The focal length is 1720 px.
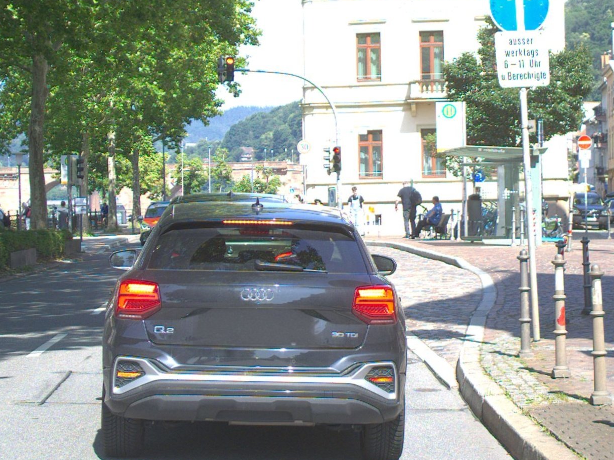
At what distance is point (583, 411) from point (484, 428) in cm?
95

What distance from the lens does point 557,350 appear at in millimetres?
15193

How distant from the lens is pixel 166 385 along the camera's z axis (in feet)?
31.0

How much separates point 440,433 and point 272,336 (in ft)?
8.17

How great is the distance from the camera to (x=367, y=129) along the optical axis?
5974cm

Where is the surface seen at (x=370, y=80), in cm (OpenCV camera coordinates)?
(273, -636, 7367)

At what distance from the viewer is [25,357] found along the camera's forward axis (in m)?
16.5

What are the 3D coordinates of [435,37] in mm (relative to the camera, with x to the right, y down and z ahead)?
(5479, -8170, 73488)

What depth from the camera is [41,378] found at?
1437 centimetres

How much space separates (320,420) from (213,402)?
0.61 m

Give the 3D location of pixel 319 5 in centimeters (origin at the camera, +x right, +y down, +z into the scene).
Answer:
(52, -961, 7418)

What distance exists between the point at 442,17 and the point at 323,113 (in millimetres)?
6515

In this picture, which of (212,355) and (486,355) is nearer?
(212,355)

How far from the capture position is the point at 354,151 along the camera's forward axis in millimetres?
73632

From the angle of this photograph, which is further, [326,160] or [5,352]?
[326,160]

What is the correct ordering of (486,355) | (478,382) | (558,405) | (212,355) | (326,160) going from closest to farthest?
1. (212,355)
2. (558,405)
3. (478,382)
4. (486,355)
5. (326,160)

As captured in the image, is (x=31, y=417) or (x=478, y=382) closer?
(x=31, y=417)

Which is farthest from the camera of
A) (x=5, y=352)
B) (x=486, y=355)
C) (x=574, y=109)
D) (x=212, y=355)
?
(x=574, y=109)

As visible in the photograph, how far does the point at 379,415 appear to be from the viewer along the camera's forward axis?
9526 mm

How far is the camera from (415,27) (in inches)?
2888

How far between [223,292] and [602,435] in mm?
2408

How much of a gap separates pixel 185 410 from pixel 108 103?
66.7 metres

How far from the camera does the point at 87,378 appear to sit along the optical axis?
14.4 metres
